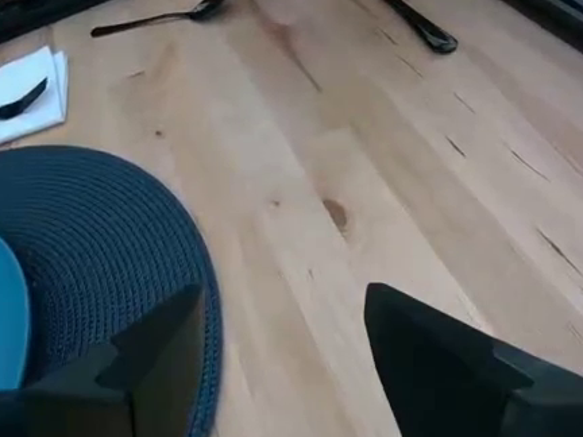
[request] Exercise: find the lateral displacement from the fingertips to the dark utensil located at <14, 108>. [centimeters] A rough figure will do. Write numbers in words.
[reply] Left: twenty-four centimetres.
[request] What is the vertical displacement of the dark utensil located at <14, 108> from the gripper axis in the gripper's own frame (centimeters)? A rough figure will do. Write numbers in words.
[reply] Up: one centimetre.
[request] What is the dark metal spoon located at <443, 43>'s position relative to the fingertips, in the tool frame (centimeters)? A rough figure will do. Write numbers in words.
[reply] Right: fifteen centimetres, up: seven centimetres and forward: twenty-nine centimetres.
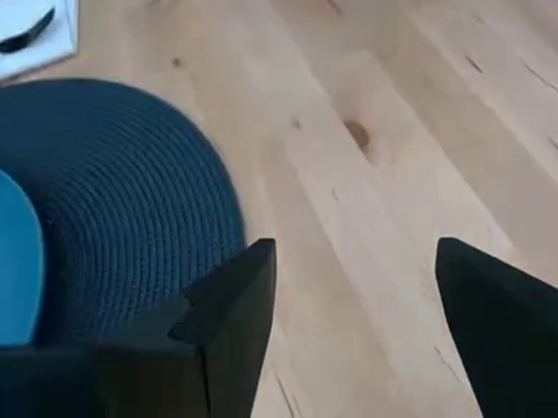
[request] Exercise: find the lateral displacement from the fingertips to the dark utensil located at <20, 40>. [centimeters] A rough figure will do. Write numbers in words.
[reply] Left: twenty-eight centimetres.
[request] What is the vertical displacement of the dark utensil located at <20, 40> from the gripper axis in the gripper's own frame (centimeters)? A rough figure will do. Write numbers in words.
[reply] Up: three centimetres.
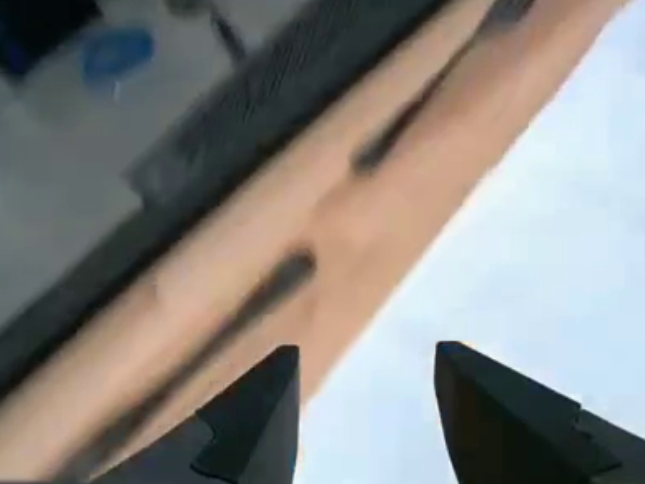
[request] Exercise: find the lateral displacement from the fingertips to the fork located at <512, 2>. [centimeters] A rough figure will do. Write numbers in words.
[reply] Right: thirteen centimetres.
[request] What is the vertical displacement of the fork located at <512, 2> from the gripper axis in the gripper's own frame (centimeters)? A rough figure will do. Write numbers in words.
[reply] Up: eleven centimetres.
